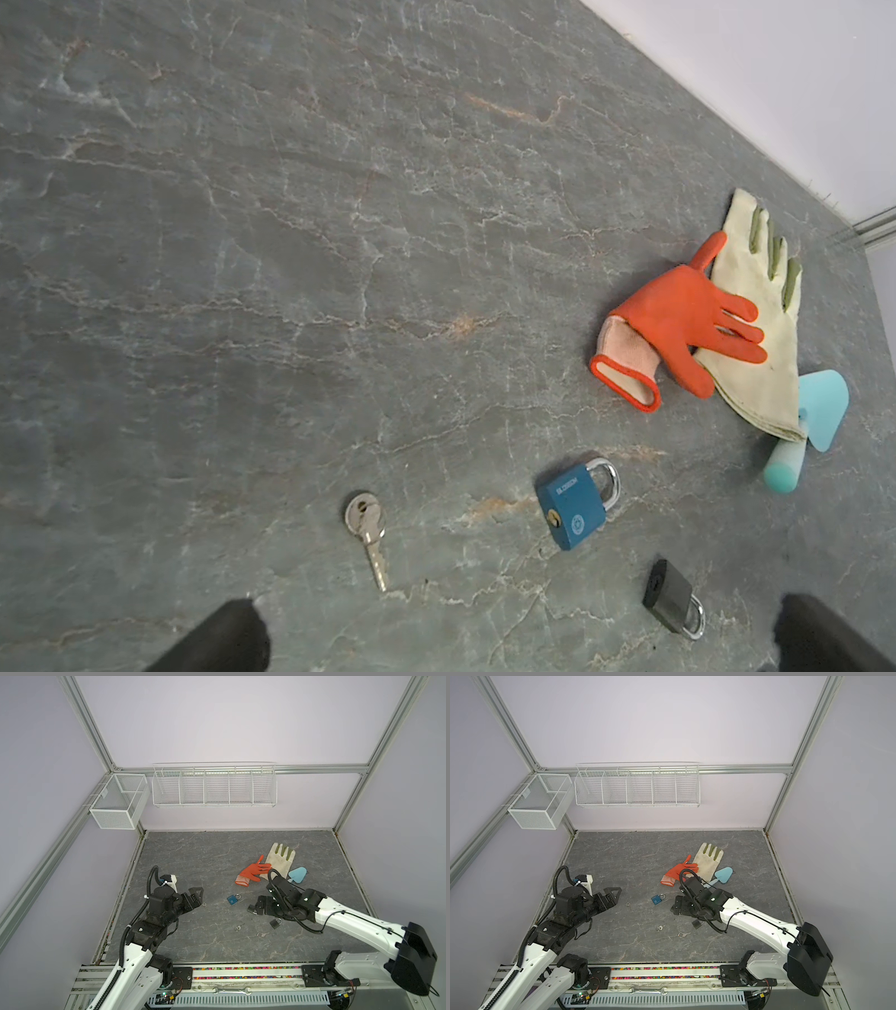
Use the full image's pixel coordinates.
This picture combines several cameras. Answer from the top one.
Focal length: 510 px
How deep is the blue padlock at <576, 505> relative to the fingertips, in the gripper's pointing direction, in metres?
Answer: That'd be 0.170 metres.
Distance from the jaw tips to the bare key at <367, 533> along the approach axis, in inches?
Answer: Around 4.7 inches forward.
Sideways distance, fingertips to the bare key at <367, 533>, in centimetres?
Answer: About 6.5 centimetres left, I think.
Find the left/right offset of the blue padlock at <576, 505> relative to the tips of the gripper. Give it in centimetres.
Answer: It comes to 4.4 centimetres right.
